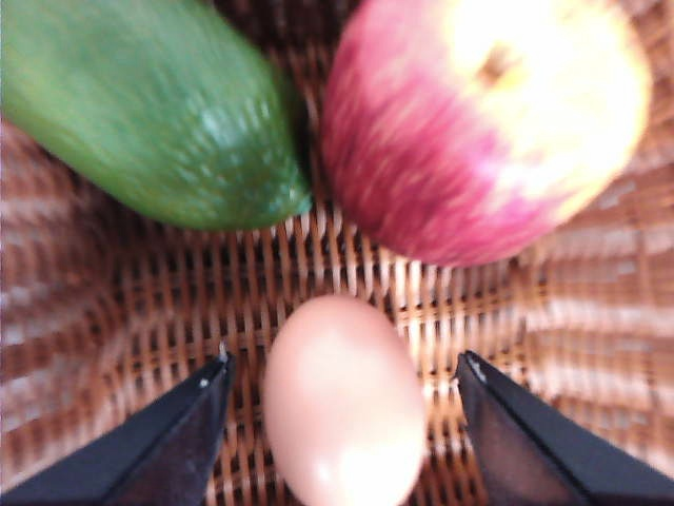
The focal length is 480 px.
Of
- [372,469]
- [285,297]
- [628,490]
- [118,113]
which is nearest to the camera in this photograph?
[628,490]

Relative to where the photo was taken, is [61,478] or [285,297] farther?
[285,297]

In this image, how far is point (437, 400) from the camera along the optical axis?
6.31 inches

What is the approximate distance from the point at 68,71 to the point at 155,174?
0.080ft

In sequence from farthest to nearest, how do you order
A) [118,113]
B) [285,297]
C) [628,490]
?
[285,297] > [118,113] > [628,490]

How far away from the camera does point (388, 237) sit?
115mm

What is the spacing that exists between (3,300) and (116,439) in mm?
53

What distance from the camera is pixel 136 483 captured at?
0.076 m

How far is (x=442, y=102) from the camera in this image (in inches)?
3.43

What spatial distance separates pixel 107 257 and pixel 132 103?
63 mm

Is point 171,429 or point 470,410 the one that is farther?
point 470,410

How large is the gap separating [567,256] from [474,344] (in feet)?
0.135

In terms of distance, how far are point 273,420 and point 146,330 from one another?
5.2 centimetres

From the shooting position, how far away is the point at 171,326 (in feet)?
0.483

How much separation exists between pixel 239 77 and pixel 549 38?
63mm

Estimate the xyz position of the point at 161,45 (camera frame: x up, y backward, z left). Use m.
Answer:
(0.041, -0.095, 0.037)

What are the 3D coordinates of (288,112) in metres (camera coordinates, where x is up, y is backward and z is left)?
(0.033, -0.112, 0.015)

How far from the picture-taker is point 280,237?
0.153 meters

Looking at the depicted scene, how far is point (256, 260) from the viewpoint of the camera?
0.152m

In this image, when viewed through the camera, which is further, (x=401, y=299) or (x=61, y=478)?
(x=401, y=299)

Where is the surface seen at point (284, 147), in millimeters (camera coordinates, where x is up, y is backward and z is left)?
(25, -113, 16)

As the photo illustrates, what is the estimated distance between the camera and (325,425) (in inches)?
4.55

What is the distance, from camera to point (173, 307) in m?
0.147
